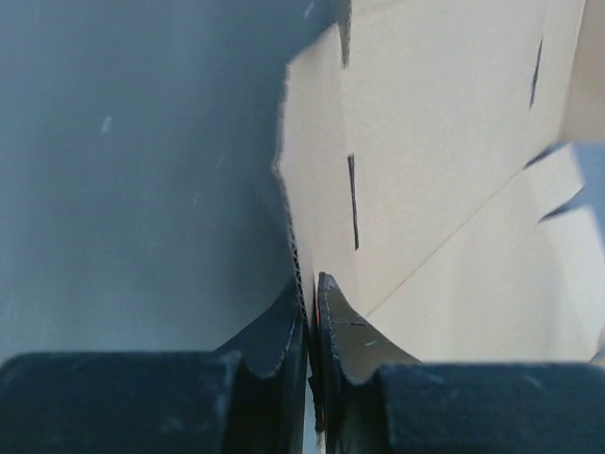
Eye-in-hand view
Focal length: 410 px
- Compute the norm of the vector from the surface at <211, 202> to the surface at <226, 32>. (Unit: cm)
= 10.5
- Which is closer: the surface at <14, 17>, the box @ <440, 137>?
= surface at <14, 17>
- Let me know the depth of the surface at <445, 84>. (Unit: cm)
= 27.0
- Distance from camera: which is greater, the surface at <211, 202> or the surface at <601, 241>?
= surface at <601, 241>
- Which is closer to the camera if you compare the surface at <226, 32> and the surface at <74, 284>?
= surface at <74, 284>
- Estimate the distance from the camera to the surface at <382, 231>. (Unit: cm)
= 26.3
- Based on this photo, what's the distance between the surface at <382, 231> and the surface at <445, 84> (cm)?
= 10.8
